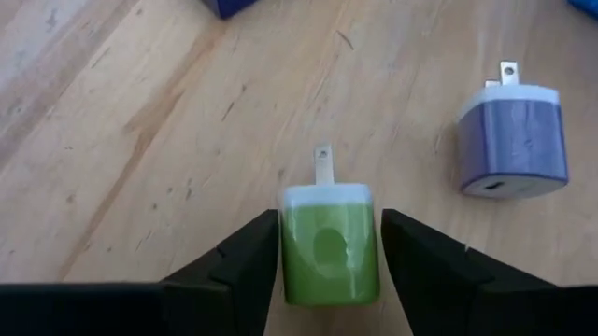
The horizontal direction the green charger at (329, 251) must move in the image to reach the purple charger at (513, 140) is right.
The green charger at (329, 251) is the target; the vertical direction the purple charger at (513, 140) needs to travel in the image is down.
